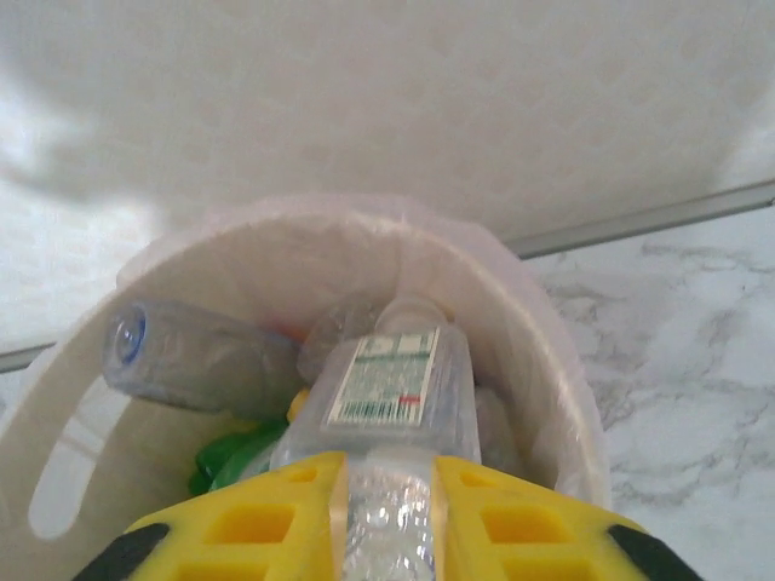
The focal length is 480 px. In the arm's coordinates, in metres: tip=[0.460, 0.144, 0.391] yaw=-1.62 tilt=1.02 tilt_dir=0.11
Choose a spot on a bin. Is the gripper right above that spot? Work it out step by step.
Bin: at (92, 459)
Where the gripper would land: (418, 500)
Offset right in the image ≈ -0.196 m
Offset up in the image ≈ 0.041 m
Image right, in the arm's axes = (cos(yaw), sin(yaw)) = (cos(-1.62), sin(-1.62)) = (-0.049, -0.999)
Image up, in the arm's axes = (-sin(yaw), cos(yaw)) = (0.999, -0.049)
Move = offset right × image right + offset up × image up = -0.196 × (-0.049, -0.999) + 0.041 × (0.999, -0.049) = (0.051, 0.194) m
Target = tip + move = (0.460, 0.144) + (0.051, 0.194) = (0.511, 0.338) m
Distance to move = √(0.051² + 0.194²) = 0.201 m
Lined up (within 0.02 m)? 0.201 ≥ 0.02, so no
